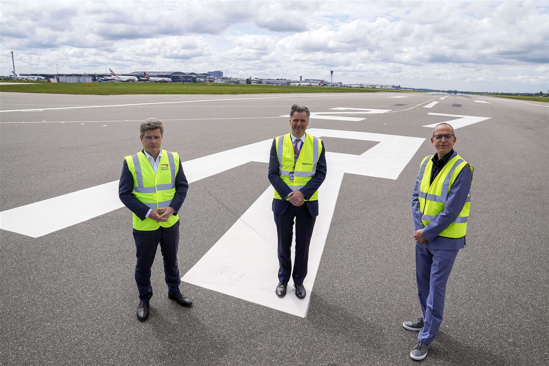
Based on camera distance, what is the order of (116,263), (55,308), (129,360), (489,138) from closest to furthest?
(129,360) < (55,308) < (116,263) < (489,138)

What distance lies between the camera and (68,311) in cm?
333

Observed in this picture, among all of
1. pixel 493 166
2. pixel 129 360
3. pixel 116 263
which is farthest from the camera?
pixel 493 166

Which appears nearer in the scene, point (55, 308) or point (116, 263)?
point (55, 308)

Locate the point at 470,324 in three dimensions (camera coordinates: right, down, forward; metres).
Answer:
(1.95, 1.41, 3.34)

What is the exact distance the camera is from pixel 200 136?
40.2 ft

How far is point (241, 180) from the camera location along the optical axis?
291 inches

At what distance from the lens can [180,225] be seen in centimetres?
527

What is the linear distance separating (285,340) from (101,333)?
1691mm

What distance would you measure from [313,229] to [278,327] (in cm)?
226

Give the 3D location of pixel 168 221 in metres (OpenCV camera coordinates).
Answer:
(-1.05, 0.38, 3.35)

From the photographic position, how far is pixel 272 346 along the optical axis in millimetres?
2996

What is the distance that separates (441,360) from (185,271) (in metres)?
2.84

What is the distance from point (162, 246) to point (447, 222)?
2.70m

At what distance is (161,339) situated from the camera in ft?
10.1

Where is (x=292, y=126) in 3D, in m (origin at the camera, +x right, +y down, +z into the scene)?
(0.19, -0.58, 3.45)

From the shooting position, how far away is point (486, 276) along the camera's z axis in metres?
4.11

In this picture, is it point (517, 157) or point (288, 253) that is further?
point (517, 157)

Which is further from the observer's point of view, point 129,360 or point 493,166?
point 493,166

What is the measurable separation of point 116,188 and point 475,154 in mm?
10325

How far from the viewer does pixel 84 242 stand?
463 centimetres

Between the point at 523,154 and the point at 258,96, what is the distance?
111 ft

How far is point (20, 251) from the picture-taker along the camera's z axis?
4.36 m
